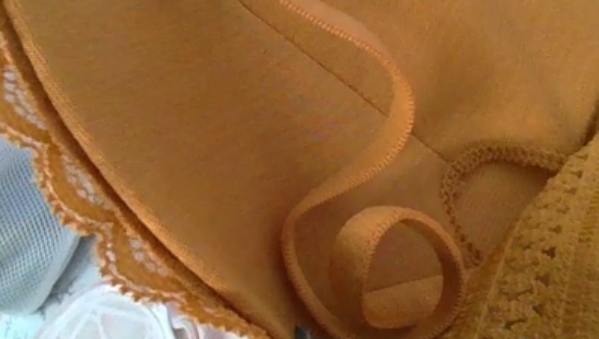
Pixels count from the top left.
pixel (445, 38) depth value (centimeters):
13
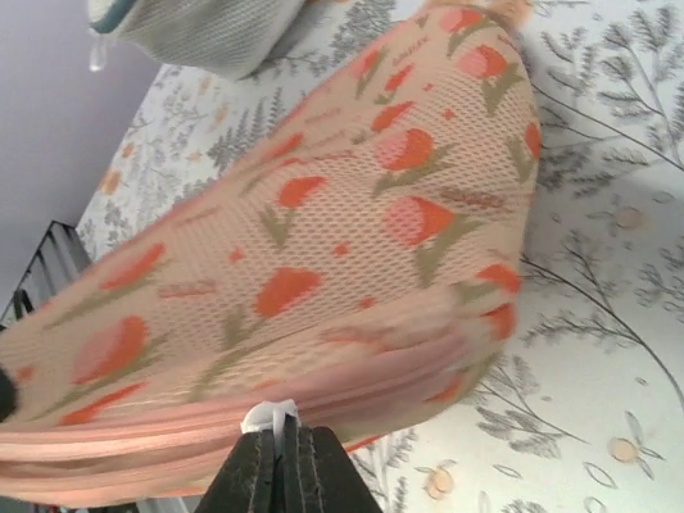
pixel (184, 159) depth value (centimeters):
49
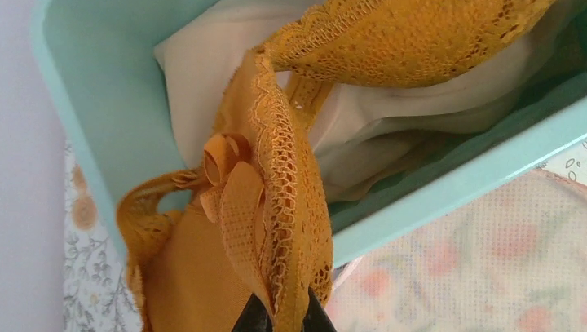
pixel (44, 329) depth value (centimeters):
38
